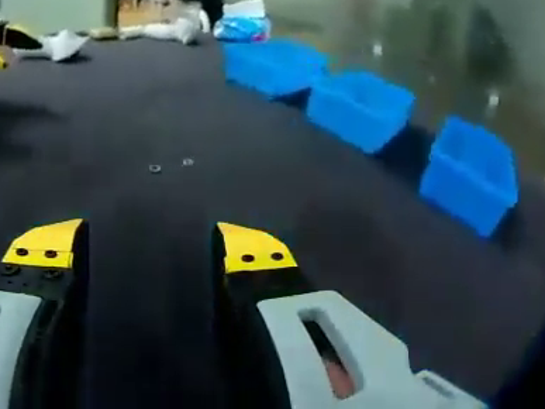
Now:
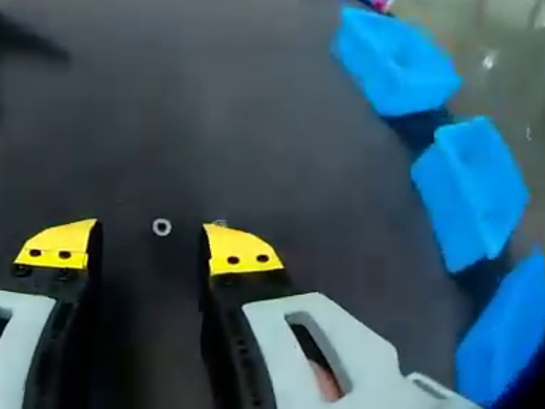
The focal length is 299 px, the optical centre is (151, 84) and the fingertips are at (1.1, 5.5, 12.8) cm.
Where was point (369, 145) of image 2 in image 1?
[270, 123]
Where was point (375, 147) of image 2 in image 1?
[273, 122]
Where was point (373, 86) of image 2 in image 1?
[261, 84]
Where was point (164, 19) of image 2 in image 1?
[106, 83]
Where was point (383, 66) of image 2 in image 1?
[264, 69]
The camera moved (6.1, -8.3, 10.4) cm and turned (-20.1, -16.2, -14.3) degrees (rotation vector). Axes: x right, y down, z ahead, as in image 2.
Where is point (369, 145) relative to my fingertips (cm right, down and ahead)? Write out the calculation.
In image 1: (270, 123)
Lens distortion: too large to triangulate
Estimated depth ≈ 20.1 cm
Right of the camera ≈ 18.5 cm
Down from the camera ≈ 5.3 cm
From the fingertips = (right, down, depth) - fingertips = (18.5, 5.3, 20.1) - (1.1, 5.5, 12.8) = (17.4, -0.2, 7.3) cm
Between the fingers? no
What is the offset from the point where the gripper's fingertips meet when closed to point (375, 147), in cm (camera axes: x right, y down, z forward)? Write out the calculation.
In image 1: (273, 122)
Lens distortion: too large to triangulate
Estimated depth ≈ 20.0 cm
Right of the camera ≈ 19.2 cm
Down from the camera ≈ 5.4 cm
From the fingertips = (right, down, depth) - fingertips = (19.2, 5.4, 20.0) - (1.1, 5.5, 12.8) = (18.1, -0.1, 7.2) cm
Between the fingers? no
